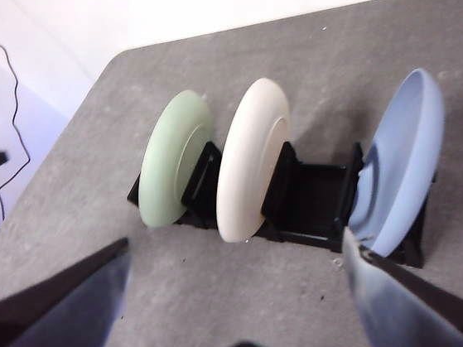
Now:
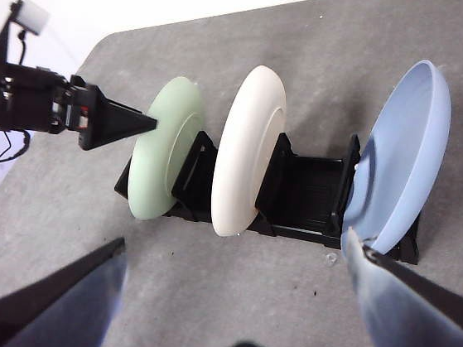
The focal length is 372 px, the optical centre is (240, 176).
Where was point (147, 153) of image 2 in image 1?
[157, 164]
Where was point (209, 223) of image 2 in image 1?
[216, 229]
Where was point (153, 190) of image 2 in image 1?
[164, 199]
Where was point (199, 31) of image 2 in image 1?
[207, 45]
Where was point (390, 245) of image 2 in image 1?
[391, 247]
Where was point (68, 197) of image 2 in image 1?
[84, 208]
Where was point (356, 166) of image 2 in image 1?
[360, 173]
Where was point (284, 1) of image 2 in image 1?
[289, 14]
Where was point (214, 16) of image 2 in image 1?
[221, 30]
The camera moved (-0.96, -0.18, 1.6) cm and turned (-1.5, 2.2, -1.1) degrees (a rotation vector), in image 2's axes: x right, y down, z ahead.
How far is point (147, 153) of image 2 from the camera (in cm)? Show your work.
Match in image 1: (157, 164)
Lens distortion: small
With the camera's turn undone = (157, 164) rotated by (1.5, -2.2, 1.1) degrees = (142, 152)
Parallax in x = 142 − 147 = -5 px, too small to triangulate
Depth by eye ≈ 41.9 cm
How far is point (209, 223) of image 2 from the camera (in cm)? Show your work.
Match in image 1: (216, 229)
Lens distortion: small
With the camera's turn undone = (216, 229) rotated by (1.5, -2.2, 1.1) degrees = (201, 219)
Parallax in x = 201 − 209 = -8 px, too small to triangulate
Depth by eye ≈ 53.2 cm
